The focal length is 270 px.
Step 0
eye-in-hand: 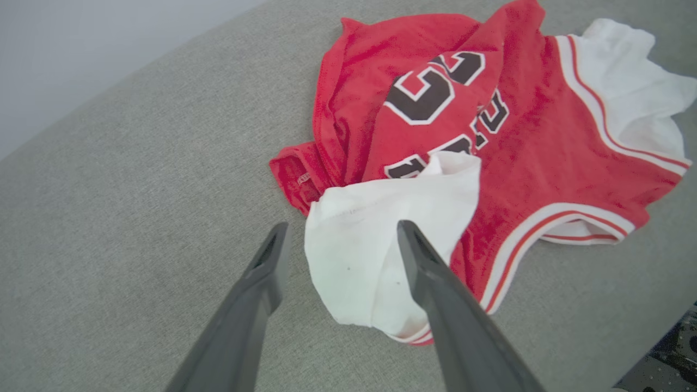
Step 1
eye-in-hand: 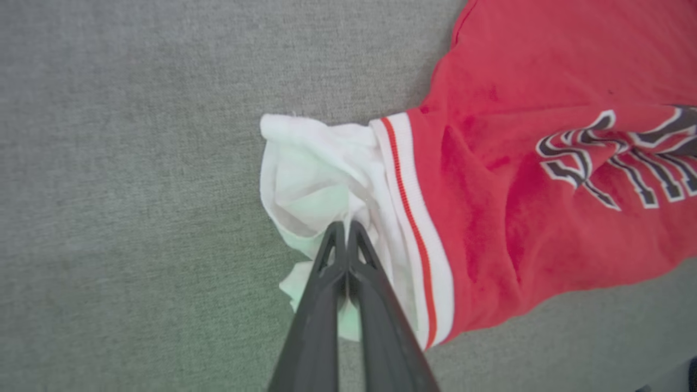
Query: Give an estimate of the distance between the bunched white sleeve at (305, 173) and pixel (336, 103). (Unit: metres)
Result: about 0.042 m
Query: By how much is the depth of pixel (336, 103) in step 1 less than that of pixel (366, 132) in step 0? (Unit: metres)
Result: 0.073 m
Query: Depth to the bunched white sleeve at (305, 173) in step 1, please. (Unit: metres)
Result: about 0.113 m
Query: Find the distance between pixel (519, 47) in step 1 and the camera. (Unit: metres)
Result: about 0.149 m
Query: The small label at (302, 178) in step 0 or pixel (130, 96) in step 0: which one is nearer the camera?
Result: the small label at (302, 178) in step 0
